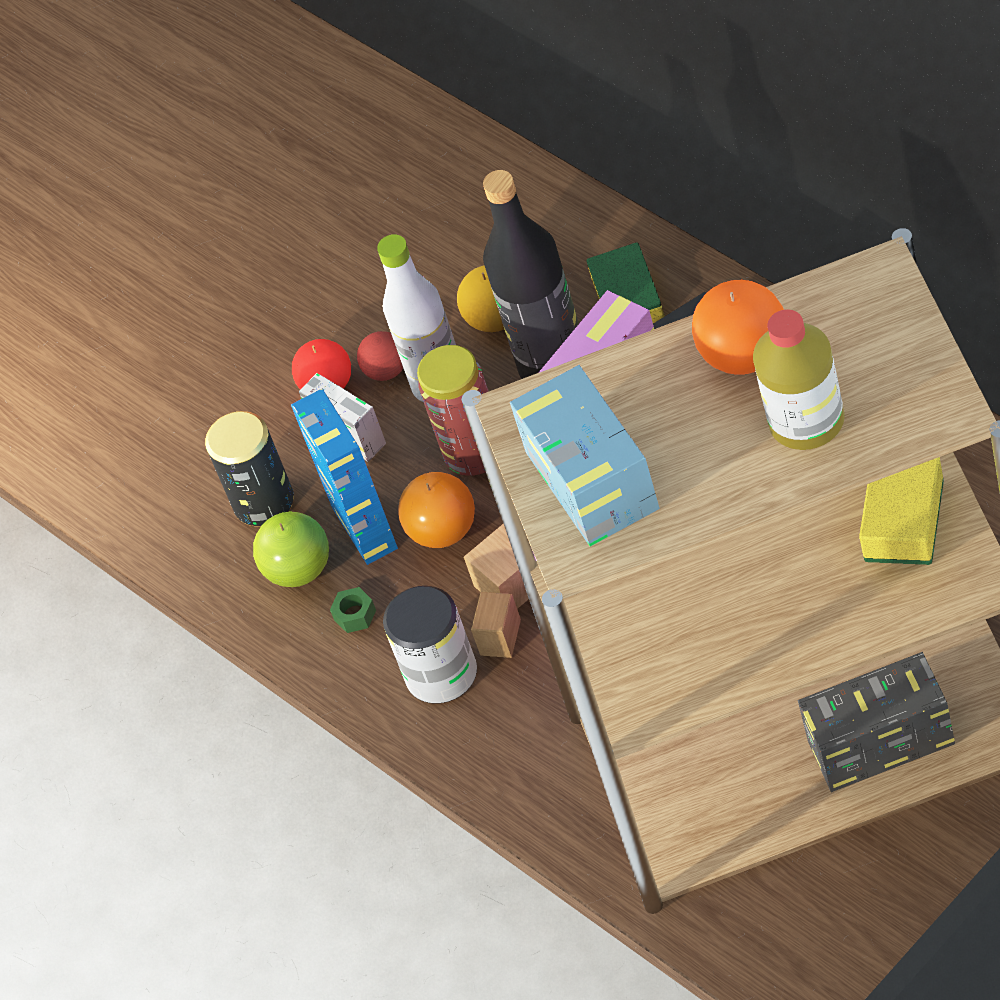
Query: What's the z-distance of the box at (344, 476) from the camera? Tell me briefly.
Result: Estimated at 3.91m.
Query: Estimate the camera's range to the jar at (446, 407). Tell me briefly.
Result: 3.96m or so.
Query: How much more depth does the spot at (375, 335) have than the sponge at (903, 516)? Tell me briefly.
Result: 0.58m behind.
